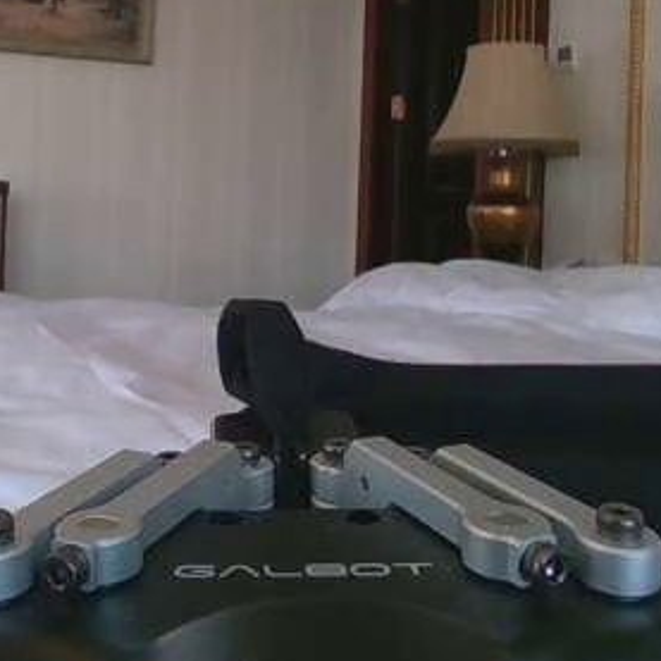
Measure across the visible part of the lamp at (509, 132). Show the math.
True span: about 57.6 cm
Opposite edges: (471, 231), (543, 46)
Span in pixels = sqrt((543 - 471)^2 + (231 - 46)^2) = 199 px
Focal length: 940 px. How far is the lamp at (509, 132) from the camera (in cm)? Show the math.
Depth = focal length * true span / span in pixels = 940 * 57.6 / 199 = 272.1 cm
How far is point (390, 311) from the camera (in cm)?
163.1
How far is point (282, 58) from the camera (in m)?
3.954
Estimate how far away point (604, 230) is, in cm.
272.2
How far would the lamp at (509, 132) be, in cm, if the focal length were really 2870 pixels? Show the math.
Depth = focal length * true span / span in pixels = 2870 * 57.6 / 199 = 830.7 cm
